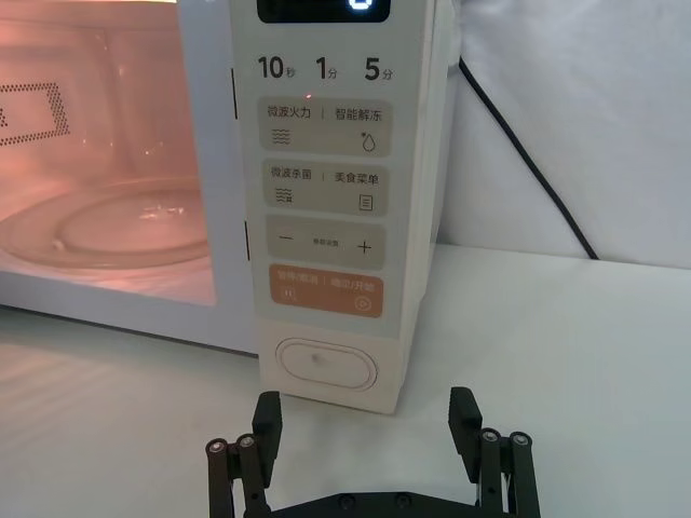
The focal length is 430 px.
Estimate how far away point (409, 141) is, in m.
0.172
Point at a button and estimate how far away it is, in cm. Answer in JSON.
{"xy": [325, 365], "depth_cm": 23.3}
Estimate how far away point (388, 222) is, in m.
0.189
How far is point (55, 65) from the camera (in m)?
0.447
